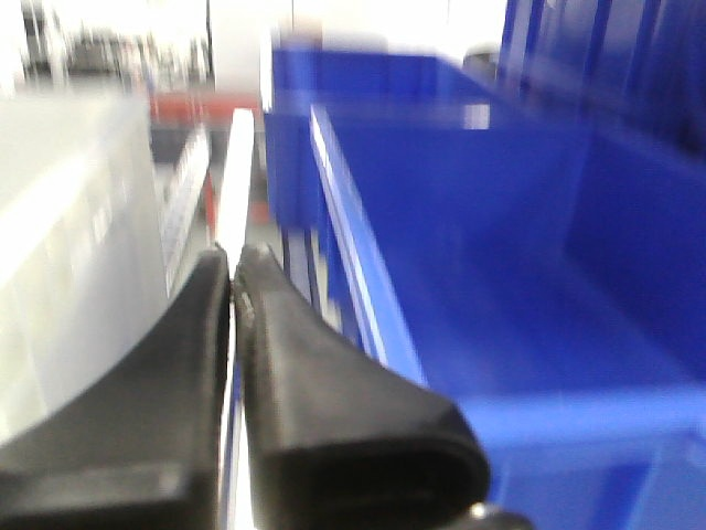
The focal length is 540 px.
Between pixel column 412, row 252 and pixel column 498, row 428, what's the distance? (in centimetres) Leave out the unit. 46.4
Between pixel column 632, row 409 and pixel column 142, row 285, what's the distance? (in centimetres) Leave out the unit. 27.9
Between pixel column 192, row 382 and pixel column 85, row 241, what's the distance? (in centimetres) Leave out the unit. 20.8
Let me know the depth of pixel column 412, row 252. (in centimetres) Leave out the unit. 66.7
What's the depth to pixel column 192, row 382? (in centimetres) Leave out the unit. 7.3
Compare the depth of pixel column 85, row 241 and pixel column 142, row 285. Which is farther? pixel column 142, row 285
